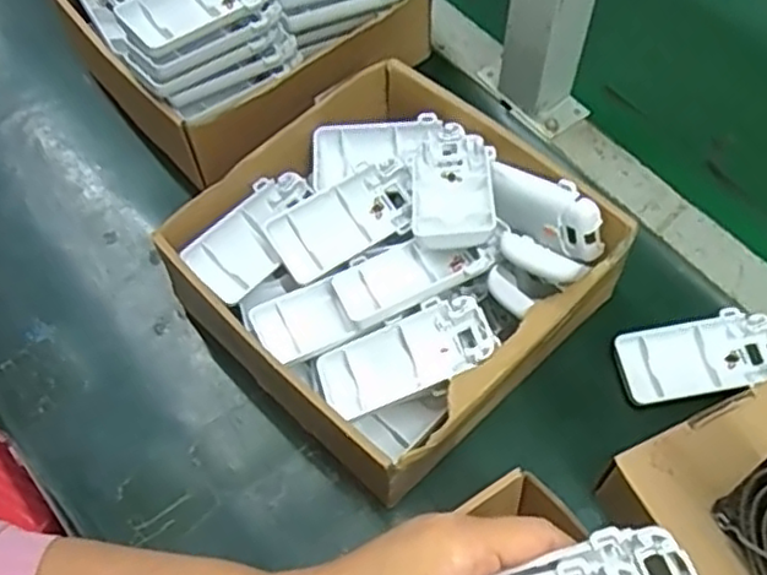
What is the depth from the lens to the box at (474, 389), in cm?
45.0
